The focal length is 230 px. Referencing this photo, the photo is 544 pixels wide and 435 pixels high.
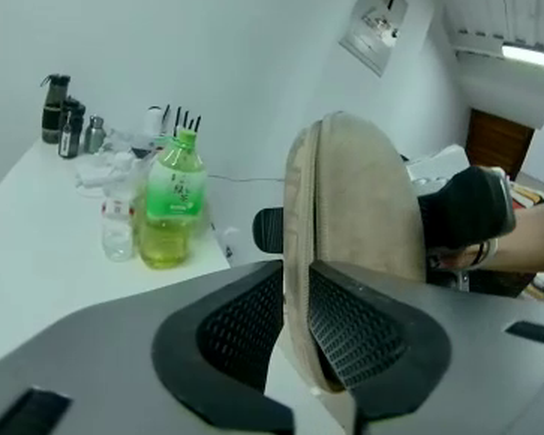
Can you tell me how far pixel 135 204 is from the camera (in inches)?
16.32

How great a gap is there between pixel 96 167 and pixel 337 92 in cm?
117.9

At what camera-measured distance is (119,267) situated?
1.473ft

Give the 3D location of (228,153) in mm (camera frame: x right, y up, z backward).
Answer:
(-245, 343, -1209)

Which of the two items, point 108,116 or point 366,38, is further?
point 366,38

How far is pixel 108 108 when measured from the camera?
2.612 feet

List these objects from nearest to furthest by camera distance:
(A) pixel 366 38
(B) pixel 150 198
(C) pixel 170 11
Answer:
(B) pixel 150 198 → (C) pixel 170 11 → (A) pixel 366 38

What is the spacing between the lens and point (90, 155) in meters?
0.717

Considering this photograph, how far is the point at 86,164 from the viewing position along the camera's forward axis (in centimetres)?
64.9

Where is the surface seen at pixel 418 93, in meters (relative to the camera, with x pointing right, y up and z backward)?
(1.587, 1.251, -1.867)

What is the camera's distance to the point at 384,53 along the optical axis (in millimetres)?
1059

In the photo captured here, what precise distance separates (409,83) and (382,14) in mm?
668

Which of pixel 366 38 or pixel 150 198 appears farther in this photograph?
pixel 366 38

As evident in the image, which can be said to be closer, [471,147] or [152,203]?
[152,203]

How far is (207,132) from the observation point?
1.078 metres

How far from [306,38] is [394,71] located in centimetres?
71.0

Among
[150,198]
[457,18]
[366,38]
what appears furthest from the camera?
[457,18]

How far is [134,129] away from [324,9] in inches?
47.08

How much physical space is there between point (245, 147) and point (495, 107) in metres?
4.357

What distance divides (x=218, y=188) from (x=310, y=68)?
0.832 meters

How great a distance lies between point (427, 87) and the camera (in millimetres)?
1914

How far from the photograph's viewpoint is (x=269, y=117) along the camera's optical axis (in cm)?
118.7

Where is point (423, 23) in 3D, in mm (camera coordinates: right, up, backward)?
(1149, 1396, -1055)
